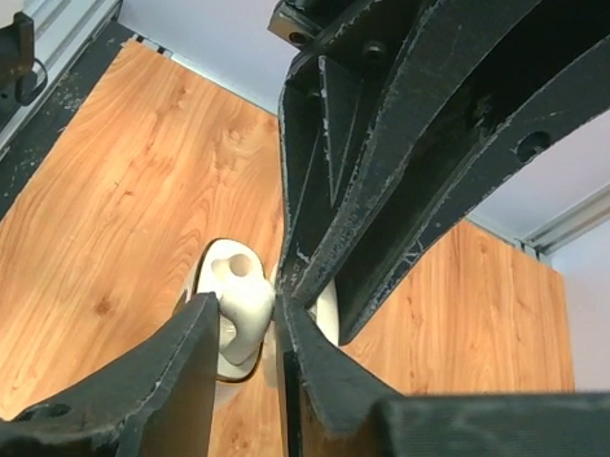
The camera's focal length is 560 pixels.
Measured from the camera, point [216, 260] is 16.9 cm away.
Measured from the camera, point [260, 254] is 60.9 cm away.
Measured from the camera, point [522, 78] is 14.1 cm away.
